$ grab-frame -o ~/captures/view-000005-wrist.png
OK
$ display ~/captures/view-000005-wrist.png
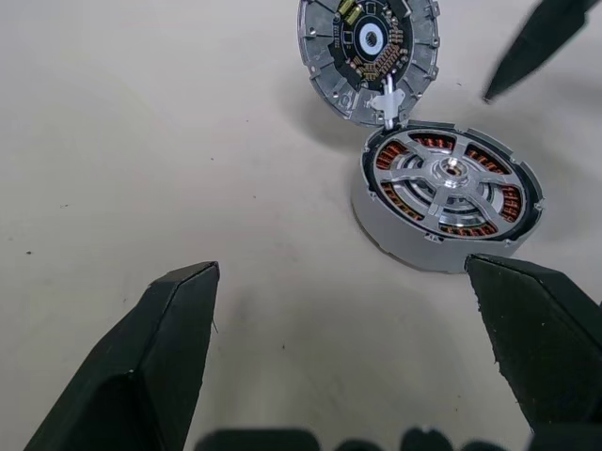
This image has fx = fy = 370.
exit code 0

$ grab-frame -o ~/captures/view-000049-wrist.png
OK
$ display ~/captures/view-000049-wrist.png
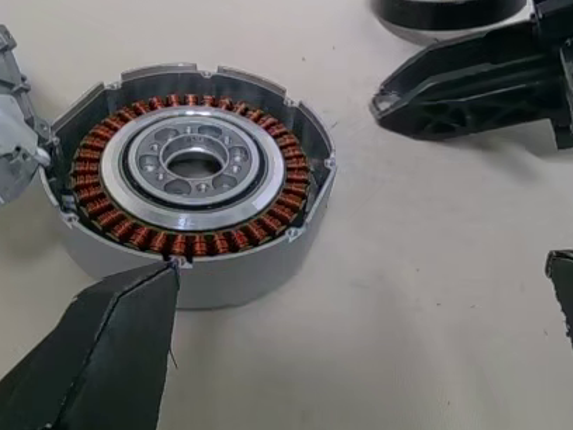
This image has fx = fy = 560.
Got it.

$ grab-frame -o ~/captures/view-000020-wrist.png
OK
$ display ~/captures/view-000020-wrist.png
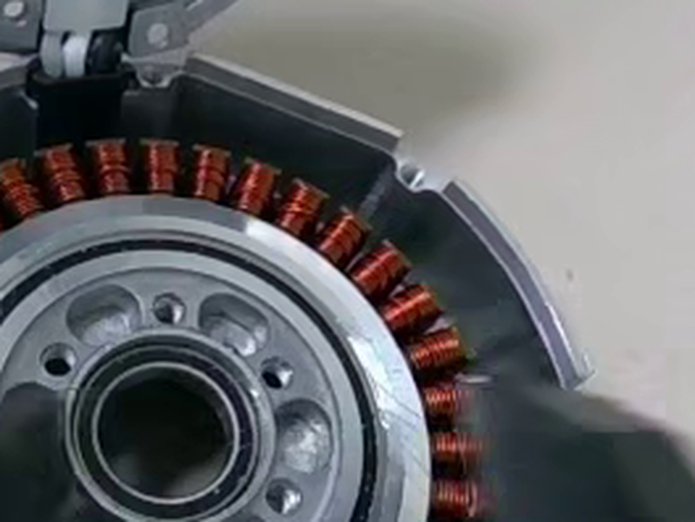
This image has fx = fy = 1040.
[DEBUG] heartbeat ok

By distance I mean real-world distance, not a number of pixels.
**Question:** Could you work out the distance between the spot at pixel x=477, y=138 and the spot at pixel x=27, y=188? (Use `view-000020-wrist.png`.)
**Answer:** 7.9 cm

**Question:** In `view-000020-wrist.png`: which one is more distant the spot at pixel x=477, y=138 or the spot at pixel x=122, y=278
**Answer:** the spot at pixel x=477, y=138

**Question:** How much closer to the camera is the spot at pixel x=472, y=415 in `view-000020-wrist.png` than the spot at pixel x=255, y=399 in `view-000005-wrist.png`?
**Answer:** 2.5 cm

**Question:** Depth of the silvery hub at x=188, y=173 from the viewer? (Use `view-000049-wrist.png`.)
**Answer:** 16.2 cm

